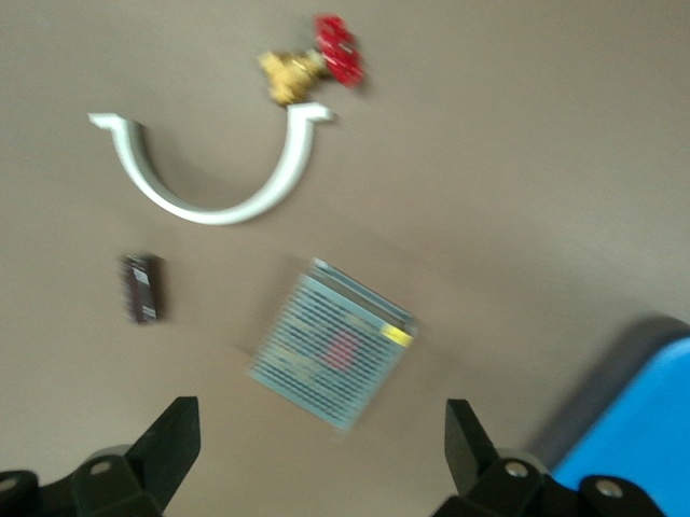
> From the camera's perspective, if the gripper moves sideways to knock the white curved clip @ (x=216, y=217) aside, is the gripper side farthest from the white curved clip @ (x=216, y=217) its left or right?
right
> Where should a robot be, right or left of the white curved clip @ (x=216, y=217), to push it away from the side edge of the picture it's nearest?
left
